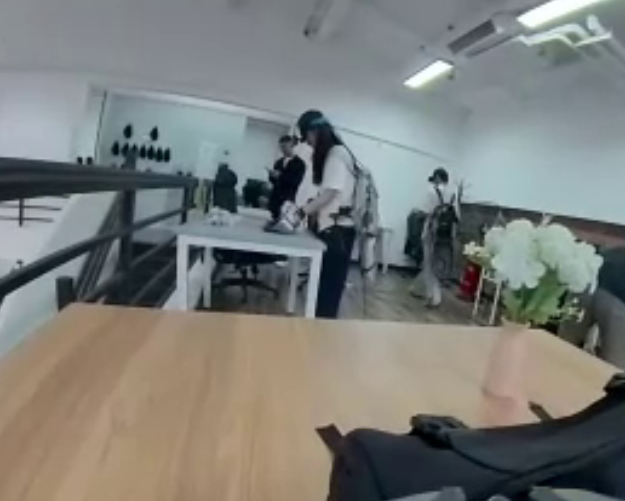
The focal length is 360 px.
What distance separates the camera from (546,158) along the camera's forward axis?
379.0cm

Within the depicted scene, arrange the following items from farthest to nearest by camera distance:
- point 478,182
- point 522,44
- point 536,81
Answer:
1. point 478,182
2. point 536,81
3. point 522,44

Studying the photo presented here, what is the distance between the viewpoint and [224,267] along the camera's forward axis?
13.184 feet

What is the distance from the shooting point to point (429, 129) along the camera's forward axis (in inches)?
232.31

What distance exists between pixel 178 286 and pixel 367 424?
6.162ft

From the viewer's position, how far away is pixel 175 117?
6046 millimetres

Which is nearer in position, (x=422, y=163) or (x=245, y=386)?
(x=245, y=386)

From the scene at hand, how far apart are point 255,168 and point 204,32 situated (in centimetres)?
214.3

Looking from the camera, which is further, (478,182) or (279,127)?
(279,127)

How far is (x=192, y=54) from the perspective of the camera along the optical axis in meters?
5.597

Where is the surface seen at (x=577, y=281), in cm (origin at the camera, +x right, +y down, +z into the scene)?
(32.2, 3.0, 37.3)

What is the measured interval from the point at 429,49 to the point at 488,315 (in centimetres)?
370.7

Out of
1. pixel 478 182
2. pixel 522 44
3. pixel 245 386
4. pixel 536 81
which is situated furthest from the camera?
pixel 478 182

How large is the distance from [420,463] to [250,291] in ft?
12.398

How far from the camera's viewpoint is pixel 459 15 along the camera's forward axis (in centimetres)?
381.2

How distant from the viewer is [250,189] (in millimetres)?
6133

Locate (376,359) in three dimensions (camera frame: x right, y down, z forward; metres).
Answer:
(0.103, 0.190, 0.629)

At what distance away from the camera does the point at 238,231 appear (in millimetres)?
2450

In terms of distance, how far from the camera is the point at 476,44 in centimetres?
325.7

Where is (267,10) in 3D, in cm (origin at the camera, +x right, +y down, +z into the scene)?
(-87.7, -339.8, 532.4)

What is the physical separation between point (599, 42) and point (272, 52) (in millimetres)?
4602

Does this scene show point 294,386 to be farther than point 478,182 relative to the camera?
No

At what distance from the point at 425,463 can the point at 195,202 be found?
11.519ft
